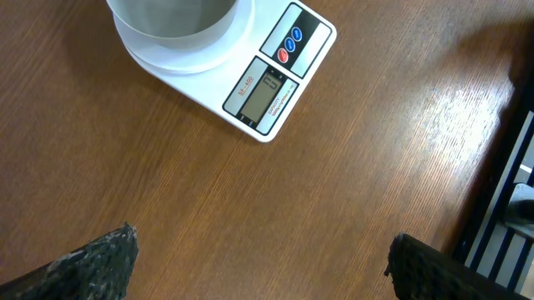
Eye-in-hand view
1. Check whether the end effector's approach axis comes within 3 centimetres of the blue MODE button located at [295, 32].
No.
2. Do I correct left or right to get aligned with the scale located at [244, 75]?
left
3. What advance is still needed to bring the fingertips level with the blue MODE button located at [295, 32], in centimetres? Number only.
24.6
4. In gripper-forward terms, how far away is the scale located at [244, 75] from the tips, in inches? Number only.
8.5
